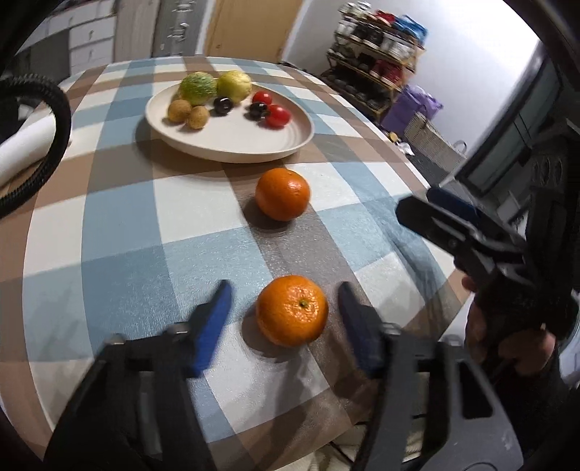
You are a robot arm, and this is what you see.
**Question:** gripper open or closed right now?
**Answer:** It's open, with a gap between the two fingers.

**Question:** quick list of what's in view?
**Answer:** oranges, plate of small fruit, table, shoe rack, gripper

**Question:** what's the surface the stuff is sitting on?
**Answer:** A table with a blue, brown and white checked covering.

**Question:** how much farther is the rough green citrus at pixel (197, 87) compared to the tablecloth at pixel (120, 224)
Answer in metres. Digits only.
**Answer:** 0.09

